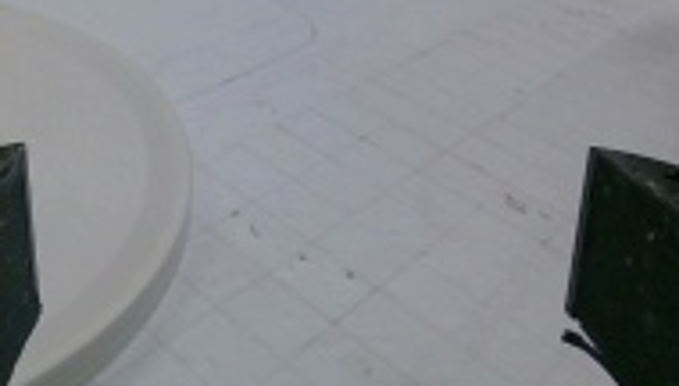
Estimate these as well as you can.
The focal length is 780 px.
<question>Camera-wise, pixel (x=255, y=305) or pixel (x=555, y=109), which is closer?</question>
<answer>pixel (x=255, y=305)</answer>
<question>Camera-wise, pixel (x=41, y=248) or pixel (x=652, y=380), which is closer?</question>
<answer>pixel (x=652, y=380)</answer>
<question>Camera-wise, pixel (x=509, y=23) or pixel (x=655, y=384), which is closer?</question>
<answer>pixel (x=655, y=384)</answer>
<question>What is the depth value of pixel (x=1, y=187)? Use centimetres.</question>
<answer>8.6</answer>
